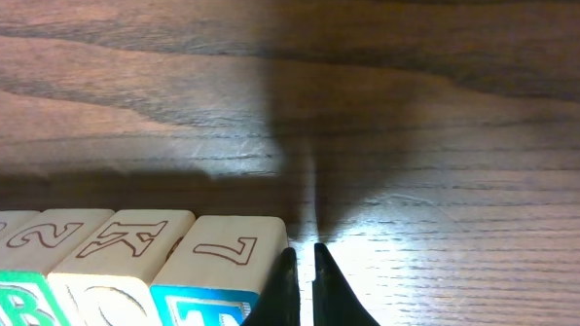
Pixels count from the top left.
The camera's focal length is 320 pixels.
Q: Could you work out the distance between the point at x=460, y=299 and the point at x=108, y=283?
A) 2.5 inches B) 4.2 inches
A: B
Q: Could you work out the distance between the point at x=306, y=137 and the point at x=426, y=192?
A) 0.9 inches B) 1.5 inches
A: B
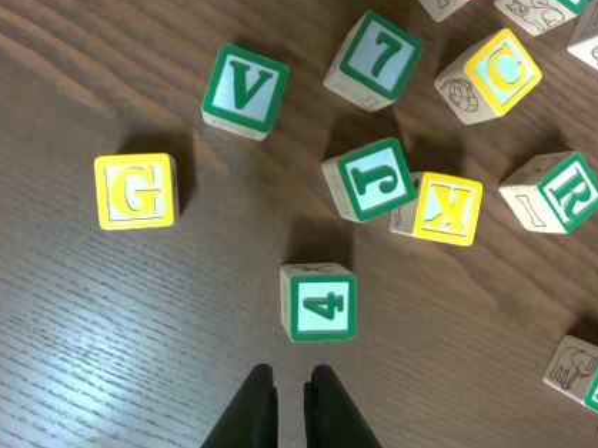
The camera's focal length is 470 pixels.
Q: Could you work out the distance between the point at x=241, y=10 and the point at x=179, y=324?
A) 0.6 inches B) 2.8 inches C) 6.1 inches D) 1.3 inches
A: C
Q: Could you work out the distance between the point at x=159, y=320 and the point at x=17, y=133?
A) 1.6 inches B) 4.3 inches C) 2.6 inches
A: B
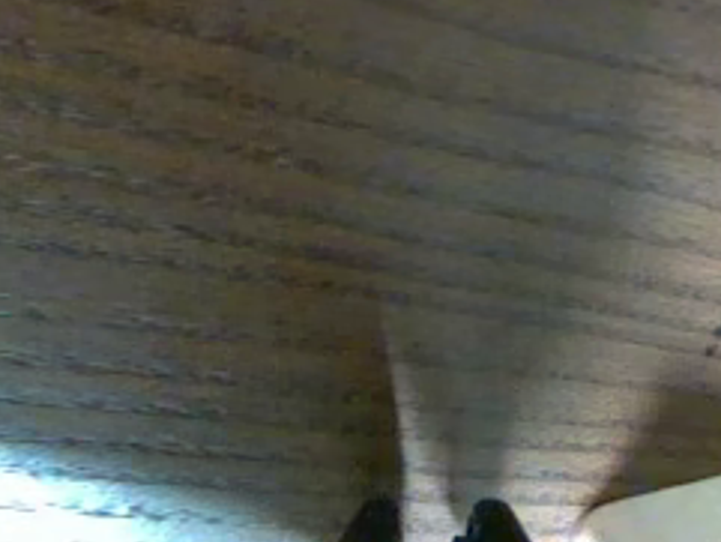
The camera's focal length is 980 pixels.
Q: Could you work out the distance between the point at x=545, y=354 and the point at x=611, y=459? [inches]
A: 0.7 inches
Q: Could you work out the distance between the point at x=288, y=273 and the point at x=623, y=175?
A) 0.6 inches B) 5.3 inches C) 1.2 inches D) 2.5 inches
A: C
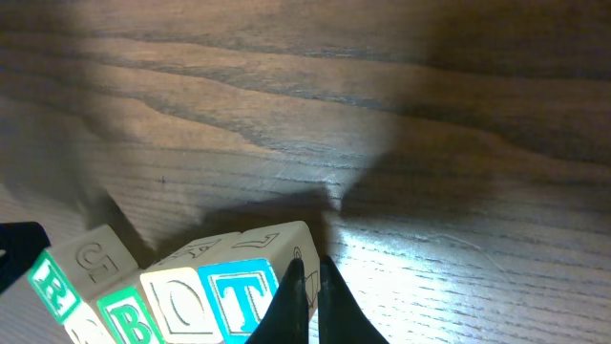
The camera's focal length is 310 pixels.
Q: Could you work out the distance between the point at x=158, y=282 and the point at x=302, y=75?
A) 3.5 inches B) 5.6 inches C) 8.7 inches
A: A
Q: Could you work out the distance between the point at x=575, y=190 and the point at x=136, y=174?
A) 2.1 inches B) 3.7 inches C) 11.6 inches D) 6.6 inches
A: D
